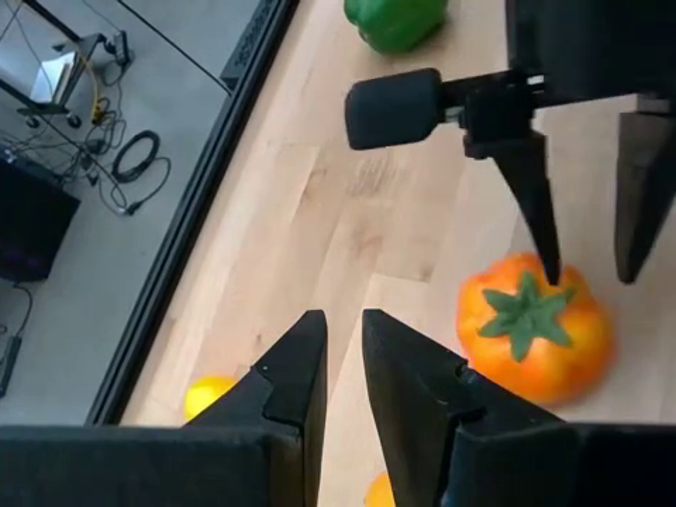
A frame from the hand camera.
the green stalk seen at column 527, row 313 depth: 24.6cm.
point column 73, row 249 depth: 209.9cm.
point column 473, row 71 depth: 39.3cm.
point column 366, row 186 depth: 39.7cm.
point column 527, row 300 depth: 24.7cm.
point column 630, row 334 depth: 27.3cm.
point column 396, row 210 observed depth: 37.4cm.
